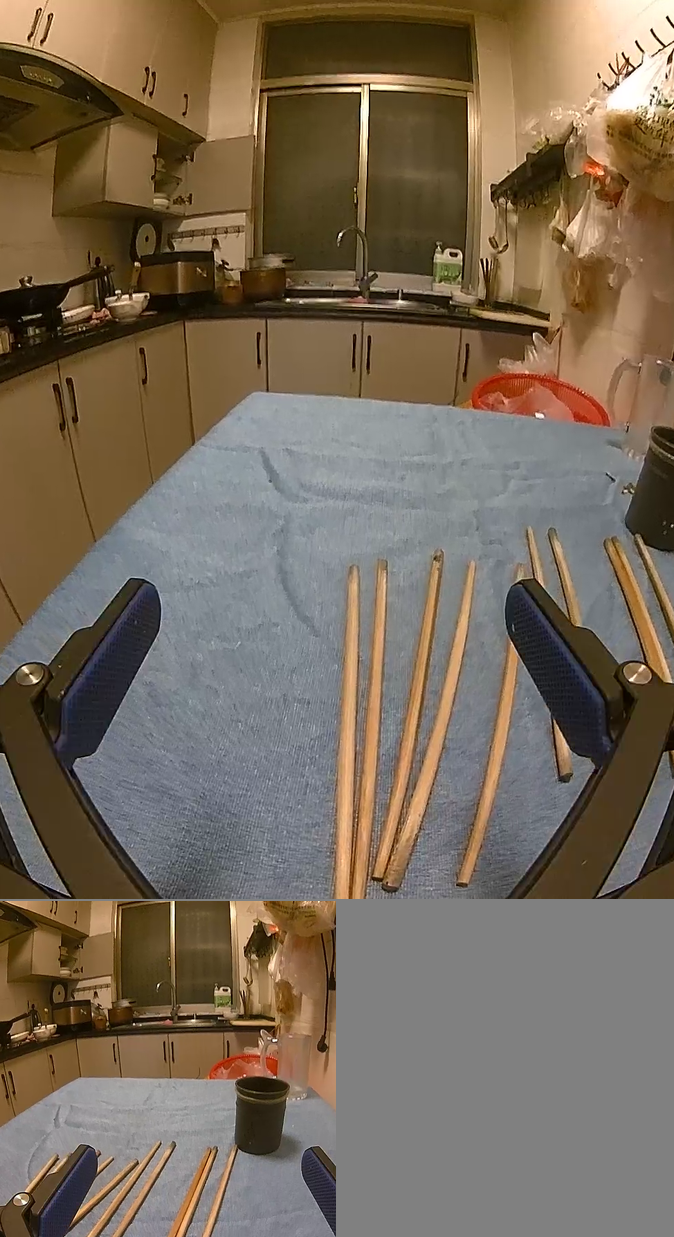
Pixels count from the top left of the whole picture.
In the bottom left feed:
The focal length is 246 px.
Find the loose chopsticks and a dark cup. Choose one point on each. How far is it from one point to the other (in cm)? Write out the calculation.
Loose chopsticks: pixel (180, 1216), depth ≈ 22.9 cm
Dark cup: pixel (260, 1115), depth ≈ 32.5 cm
Gap in the image plane ≈ 13.9 cm
Depth gap = 32.5 - 22.9 = 9.6 cm
Distance = √(gap in the image plane² + depth gap²) = √(13.9² + 9.6²) = 16.9 cm
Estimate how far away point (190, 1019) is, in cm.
199.8
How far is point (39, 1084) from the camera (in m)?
1.25
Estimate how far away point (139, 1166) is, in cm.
30.9
